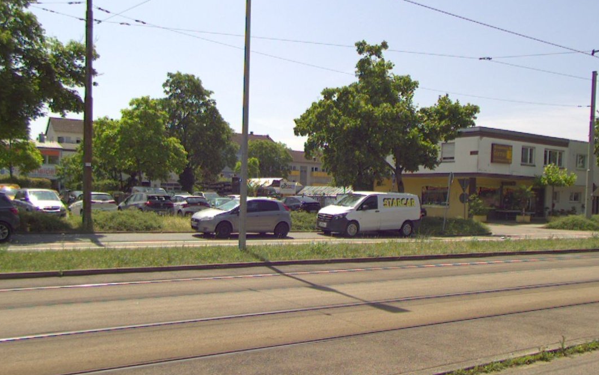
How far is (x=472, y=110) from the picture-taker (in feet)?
101

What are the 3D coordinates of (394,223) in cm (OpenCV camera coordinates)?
(426, 158, 2539)

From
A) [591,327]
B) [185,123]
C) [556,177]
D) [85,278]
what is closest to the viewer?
[591,327]

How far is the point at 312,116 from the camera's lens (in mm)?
27954

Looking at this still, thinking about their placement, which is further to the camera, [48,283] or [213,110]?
[213,110]

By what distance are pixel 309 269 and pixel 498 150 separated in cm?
3715

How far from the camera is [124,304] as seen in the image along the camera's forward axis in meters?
7.11

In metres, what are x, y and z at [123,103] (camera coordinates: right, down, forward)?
(-15.28, -6.96, 48.06)

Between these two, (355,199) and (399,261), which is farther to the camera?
(355,199)

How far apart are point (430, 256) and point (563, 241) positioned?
7.22 m

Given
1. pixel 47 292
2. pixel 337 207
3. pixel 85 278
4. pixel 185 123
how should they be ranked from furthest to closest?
pixel 185 123 → pixel 337 207 → pixel 85 278 → pixel 47 292

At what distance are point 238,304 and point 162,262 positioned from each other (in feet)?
12.0

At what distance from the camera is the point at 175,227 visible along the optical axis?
2140 cm

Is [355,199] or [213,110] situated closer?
[355,199]

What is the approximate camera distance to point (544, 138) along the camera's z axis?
4873cm

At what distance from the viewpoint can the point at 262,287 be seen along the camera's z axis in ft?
28.8

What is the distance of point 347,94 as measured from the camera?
2779cm

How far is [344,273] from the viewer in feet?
35.5

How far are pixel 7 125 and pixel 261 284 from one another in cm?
1400

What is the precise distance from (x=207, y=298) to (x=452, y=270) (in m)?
6.07

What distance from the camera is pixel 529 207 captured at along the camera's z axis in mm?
49099

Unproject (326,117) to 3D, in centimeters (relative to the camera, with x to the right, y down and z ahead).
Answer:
(135, -343, 2881)

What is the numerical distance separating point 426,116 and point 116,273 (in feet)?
80.0
